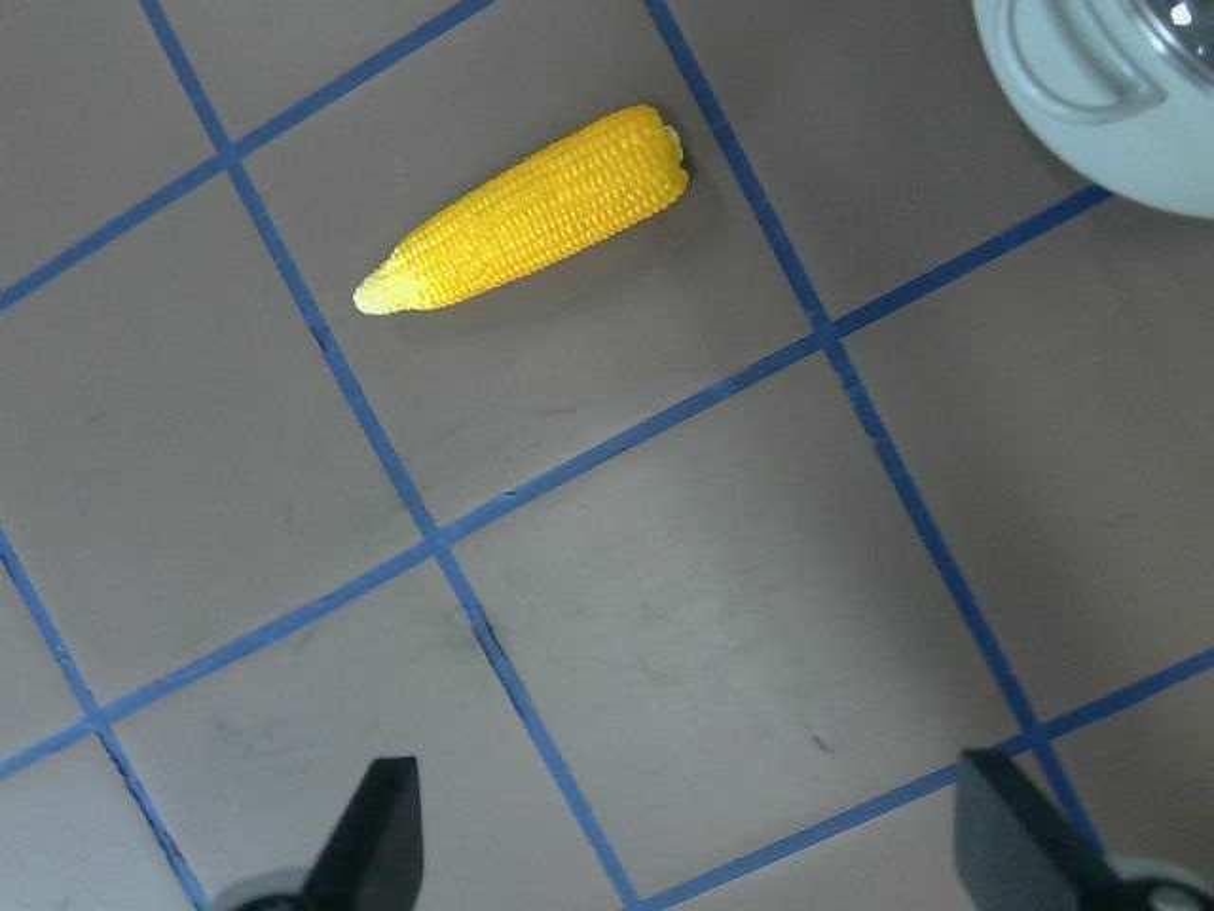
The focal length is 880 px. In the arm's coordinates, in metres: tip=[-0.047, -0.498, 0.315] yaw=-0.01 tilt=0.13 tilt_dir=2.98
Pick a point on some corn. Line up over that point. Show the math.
Corn: at (609, 175)
Where the gripper would land: (708, 514)
Error right in the picture ≈ -0.047 m
Error up in the picture ≈ 0.171 m
Picture right, in the arm's axes = (cos(yaw), sin(yaw)) = (cos(-0.01), sin(-0.01)) = (1.000, -0.010)
Picture up, in the arm's axes = (-sin(yaw), cos(yaw)) = (0.010, 1.000)
Move = error right × picture right + error up × picture up = -0.047 × (1.000, -0.010) + 0.171 × (0.010, 1.000) = (-0.045, 0.171) m
Target = tip + move = (-0.047, -0.498) + (-0.045, 0.171) = (-0.092, -0.327) m
Length of the move = √((-0.045)² + 0.171²) = 0.177 m
Lined up before the move (within 0.02 m)? 0.177 ≥ 0.02, so no
